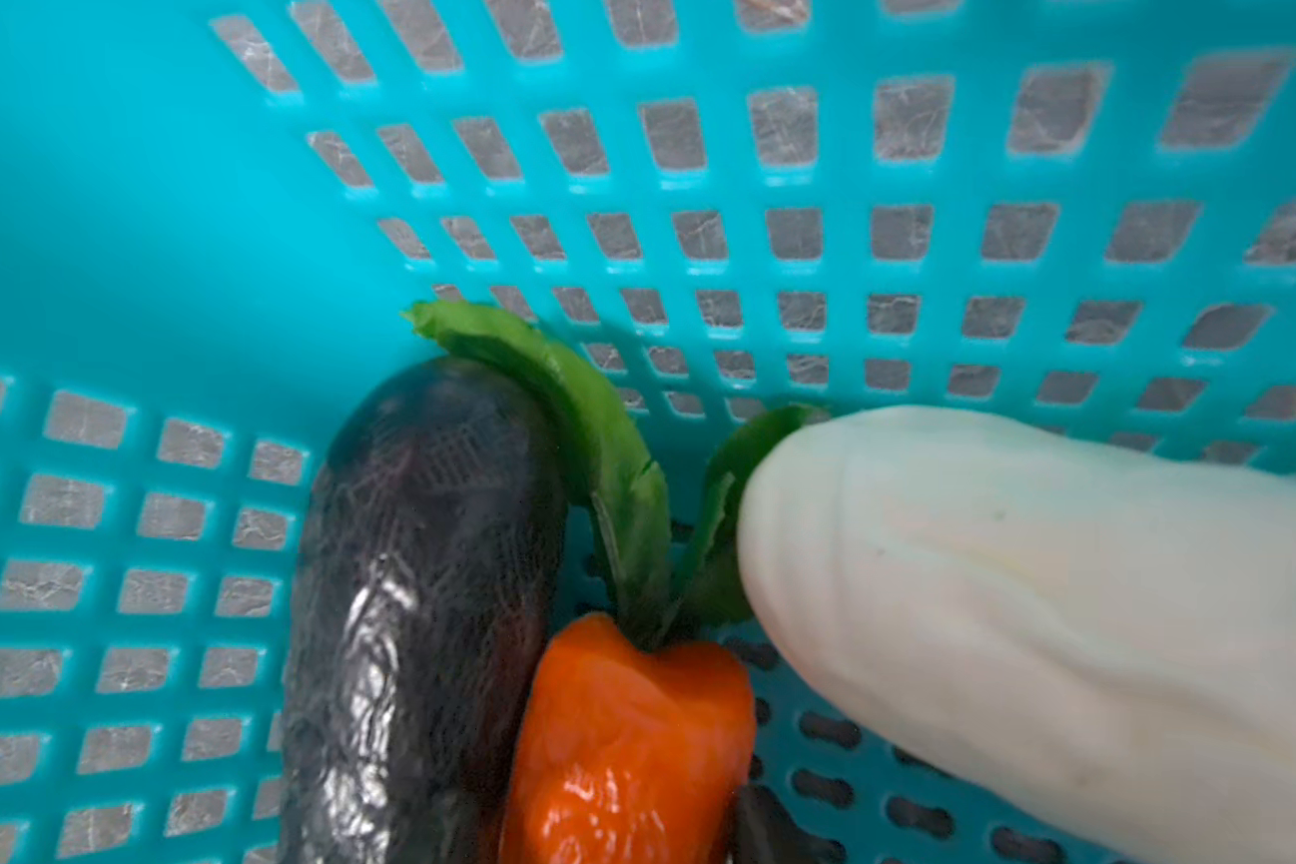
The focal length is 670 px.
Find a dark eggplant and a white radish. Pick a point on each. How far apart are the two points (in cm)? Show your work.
Dark eggplant: pixel (437, 508), depth ≈ 8.9 cm
White radish: pixel (1256, 674), depth ≈ 6.0 cm
Gap in the image plane ≈ 8.2 cm
Depth gap = 8.9 - 6.0 = 2.9 cm
Distance = √(gap in the image plane² + depth gap²) = √(8.2² + 2.9²) = 8.7 cm
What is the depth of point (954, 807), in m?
0.11
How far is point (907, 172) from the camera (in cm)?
6.5
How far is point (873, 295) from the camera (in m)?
0.08
